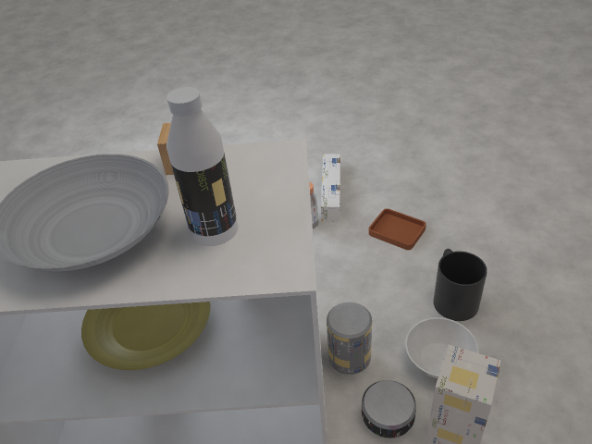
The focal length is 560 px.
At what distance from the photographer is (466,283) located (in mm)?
1060

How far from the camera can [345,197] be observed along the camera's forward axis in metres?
1.306

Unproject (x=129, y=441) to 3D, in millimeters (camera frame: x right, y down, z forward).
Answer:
(-264, 348, 889)

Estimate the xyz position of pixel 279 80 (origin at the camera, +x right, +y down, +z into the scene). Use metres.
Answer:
(-0.050, -0.441, 1.751)

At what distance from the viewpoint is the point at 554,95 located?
1.572 m

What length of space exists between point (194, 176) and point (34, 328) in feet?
1.411

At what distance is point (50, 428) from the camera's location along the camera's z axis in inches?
34.38

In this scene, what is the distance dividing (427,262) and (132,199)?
2.191ft

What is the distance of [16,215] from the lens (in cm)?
63.1

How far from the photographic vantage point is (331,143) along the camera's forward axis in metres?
1.474

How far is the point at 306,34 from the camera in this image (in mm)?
1992

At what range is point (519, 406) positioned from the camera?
88.9 centimetres

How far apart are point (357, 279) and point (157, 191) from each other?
0.567 metres

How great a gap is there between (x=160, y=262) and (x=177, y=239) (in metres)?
0.037

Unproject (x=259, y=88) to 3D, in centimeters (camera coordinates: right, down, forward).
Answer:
(-11.2, -41.2, 172.5)

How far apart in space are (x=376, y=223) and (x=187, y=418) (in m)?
0.565

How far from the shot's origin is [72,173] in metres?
0.678
